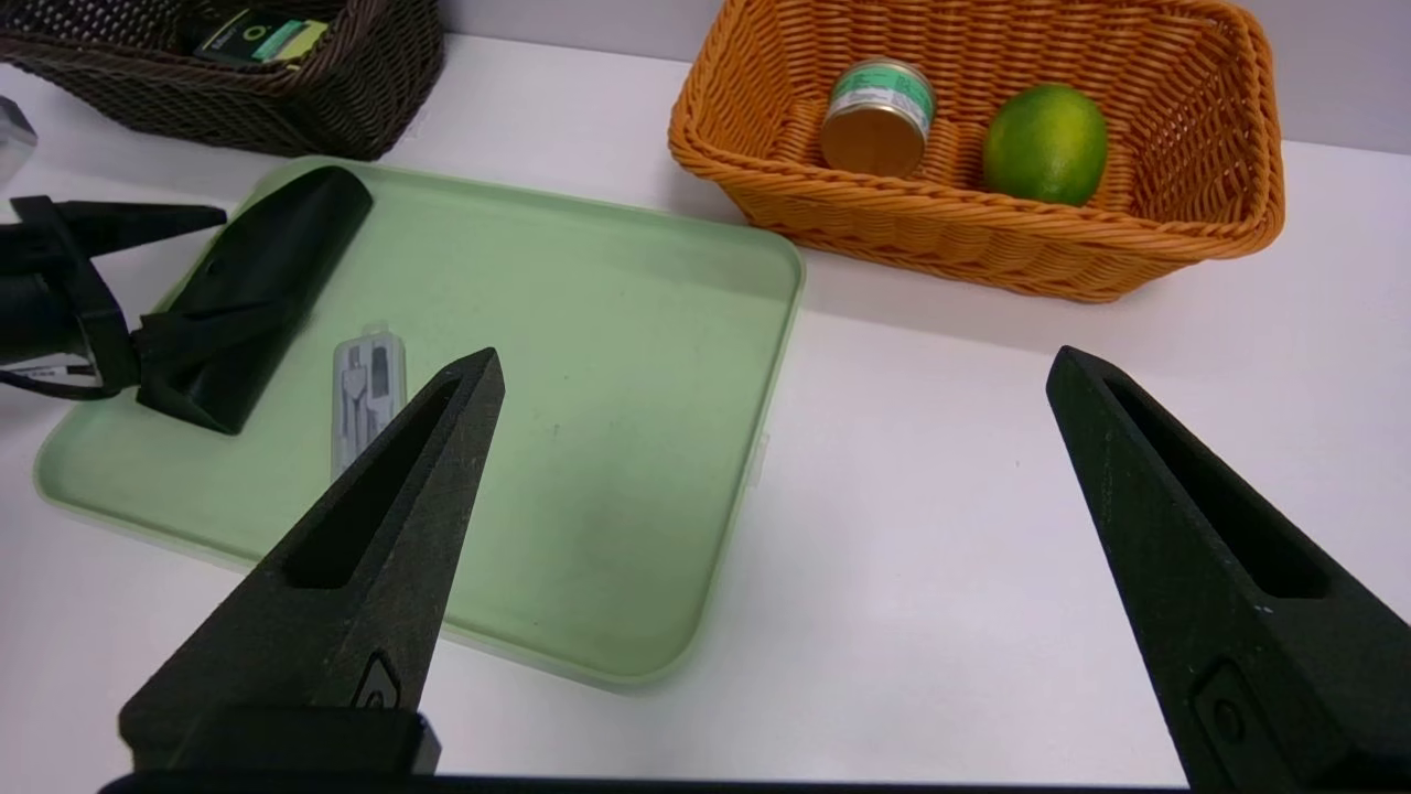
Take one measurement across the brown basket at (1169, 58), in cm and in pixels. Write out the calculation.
Actual size ≈ 29.7 cm
Edge pixels: (671, 151), (1279, 151)
Apparent size = 1279 - 671 = 608 px
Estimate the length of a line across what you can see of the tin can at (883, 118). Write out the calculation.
Actual size ≈ 5.8 cm
Edge pixels: (830, 104), (927, 131)
Apparent size = √((927 - 830)² + (131 - 104)²) = 101 px
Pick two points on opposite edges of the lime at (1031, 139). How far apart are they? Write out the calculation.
Actual size ≈ 6.2 cm
Edge pixels: (988, 134), (1106, 150)
Apparent size = √((1106 - 988)² + (150 - 134)²) = 119 px
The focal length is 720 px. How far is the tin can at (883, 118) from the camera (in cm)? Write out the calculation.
Depth = focal length × actual size / apparent size = 720 × 5.8 / 101 = 41.3 cm
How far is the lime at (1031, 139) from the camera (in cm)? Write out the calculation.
Depth = focal length × actual size / apparent size = 720 × 6.2 / 119 = 37.5 cm
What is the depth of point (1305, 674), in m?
0.070
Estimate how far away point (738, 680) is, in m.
0.317
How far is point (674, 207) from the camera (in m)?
0.474
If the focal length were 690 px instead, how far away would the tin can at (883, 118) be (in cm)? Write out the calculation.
Depth = focal length × actual size / apparent size = 690 × 5.8 / 101 = 39.6 cm
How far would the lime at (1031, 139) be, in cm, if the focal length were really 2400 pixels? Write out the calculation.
Depth = focal length × actual size / apparent size = 2400 × 6.2 / 119 = 125.0 cm
